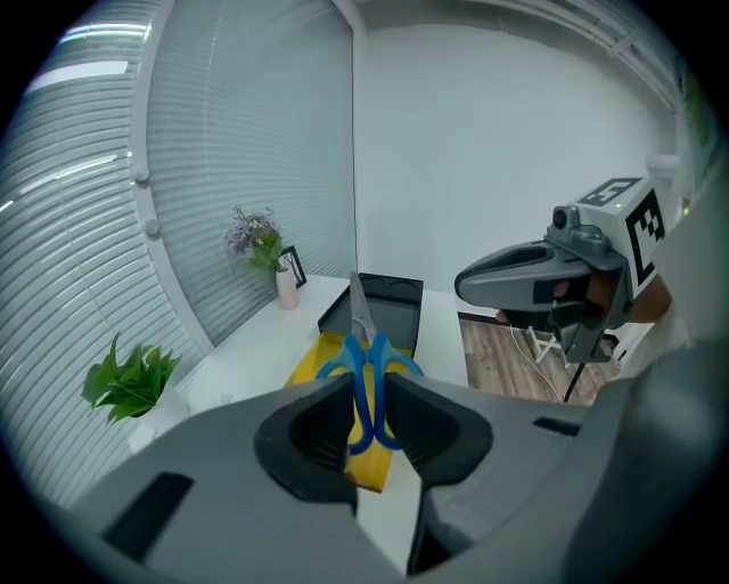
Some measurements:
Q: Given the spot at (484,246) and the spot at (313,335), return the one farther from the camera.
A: The spot at (484,246)
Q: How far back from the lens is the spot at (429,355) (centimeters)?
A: 35.9 cm
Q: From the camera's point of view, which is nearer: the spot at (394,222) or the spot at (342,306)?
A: The spot at (342,306)
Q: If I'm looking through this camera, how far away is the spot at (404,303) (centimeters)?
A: 42.5 cm
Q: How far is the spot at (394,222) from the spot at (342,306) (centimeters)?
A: 91.0 cm
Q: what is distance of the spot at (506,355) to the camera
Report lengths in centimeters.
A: 120.7 cm
